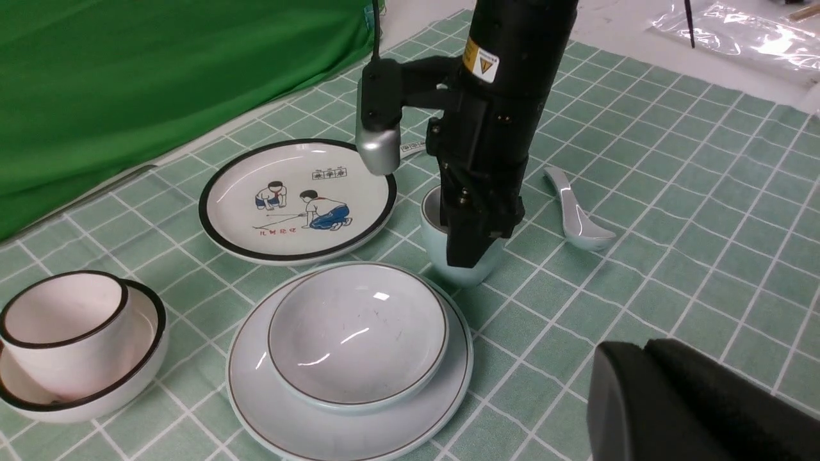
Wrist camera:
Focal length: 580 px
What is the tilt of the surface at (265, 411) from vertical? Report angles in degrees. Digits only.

69

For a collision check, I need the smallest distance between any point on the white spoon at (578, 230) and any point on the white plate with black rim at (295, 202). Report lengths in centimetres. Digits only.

15.5

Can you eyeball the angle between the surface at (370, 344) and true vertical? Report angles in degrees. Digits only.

77

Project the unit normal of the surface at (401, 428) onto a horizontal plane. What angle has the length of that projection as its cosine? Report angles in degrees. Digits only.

75

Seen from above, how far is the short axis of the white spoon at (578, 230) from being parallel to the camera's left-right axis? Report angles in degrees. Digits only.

15

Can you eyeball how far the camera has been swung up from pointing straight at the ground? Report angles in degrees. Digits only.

48

